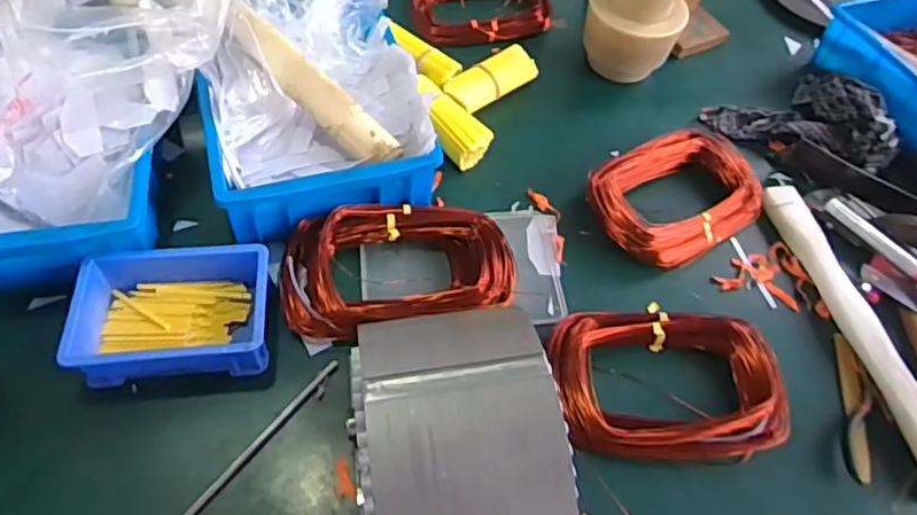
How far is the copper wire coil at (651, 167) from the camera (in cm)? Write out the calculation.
Edges: (607, 236), (743, 156)
Real size ≈ 16.2 cm
Size in pixels = √((743 − 607)² + (236 − 156)²) = 158 px
Focal length ≈ 650 px
Distance = focal length × real size ÷ size in pixels = 650 × 16.2 ÷ 158 = 66.6 cm
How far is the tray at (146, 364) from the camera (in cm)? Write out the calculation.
Edges: (63, 327), (267, 310)
Real size ≈ 16.9 cm
Size in pixels = √((267 − 63)² + (327 − 310)²) = 205 px
Distance = focal length × real size ÷ size in pixels = 650 × 16.9 ÷ 205 = 53.6 cm
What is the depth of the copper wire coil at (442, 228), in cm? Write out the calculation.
Edges: (279, 290), (505, 236)
Real size ≈ 20.8 cm
Size in pixels = √((505 − 279)² + (290 − 236)²) = 232 px
Distance = focal length × real size ÷ size in pixels = 650 × 20.8 ÷ 232 = 58.3 cm
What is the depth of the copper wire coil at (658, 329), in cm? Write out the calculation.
Edges: (557, 385), (786, 385)
Real size ≈ 19.2 cm
Size in pixels = 786 − 557 = 229 px
Distance = focal length × real size ÷ size in pixels = 650 × 19.2 ÷ 229 = 54.5 cm
